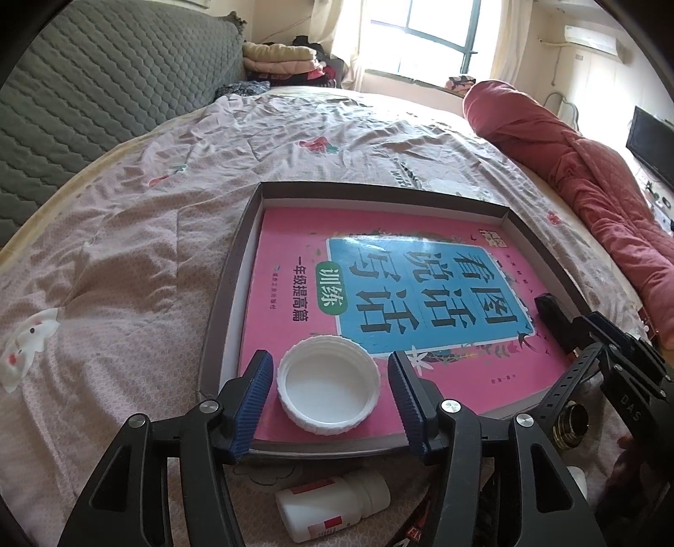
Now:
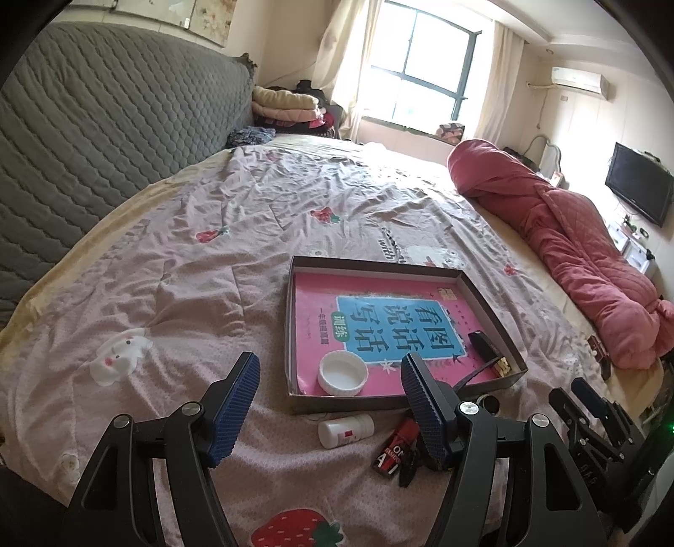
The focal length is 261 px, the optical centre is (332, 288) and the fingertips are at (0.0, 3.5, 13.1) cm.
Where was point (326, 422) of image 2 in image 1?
[287, 497]
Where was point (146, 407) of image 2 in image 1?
[35, 428]
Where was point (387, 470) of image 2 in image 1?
out of view
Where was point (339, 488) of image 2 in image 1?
out of view
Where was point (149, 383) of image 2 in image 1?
[44, 391]
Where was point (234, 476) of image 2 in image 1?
out of view
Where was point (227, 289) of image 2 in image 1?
[158, 239]
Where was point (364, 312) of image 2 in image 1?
[374, 262]
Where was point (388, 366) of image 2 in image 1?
[419, 361]
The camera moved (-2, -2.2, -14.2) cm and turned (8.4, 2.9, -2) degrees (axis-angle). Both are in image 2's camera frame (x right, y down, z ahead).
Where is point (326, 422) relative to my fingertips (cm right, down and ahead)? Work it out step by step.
Same point in image 1: (287, 497)
Lens distortion: too large to triangulate
Depth by eye ≈ 20.5 cm
Right of the camera ≈ -0.5 cm
Down from the camera ≈ 11.6 cm
From the fingertips = (right, down, depth) - fingertips = (-0.5, 11.6, 20.5) - (0.0, 3.5, 13.1) = (-0.5, 8.1, 7.4) cm
Would closing now pinch that exact spot? no
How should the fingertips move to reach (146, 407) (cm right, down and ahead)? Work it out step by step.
Same point in image 1: (35, 428)
Lens distortion: too large to triangulate
Depth by eye ≈ 17.8 cm
Right of the camera ≈ -17.4 cm
Down from the camera ≈ 11.1 cm
From the fingertips = (right, down, depth) - fingertips = (-17.4, 11.1, 17.8) - (0.0, 3.5, 13.1) = (-17.4, 7.6, 4.7) cm
Would closing now pinch that exact spot? no
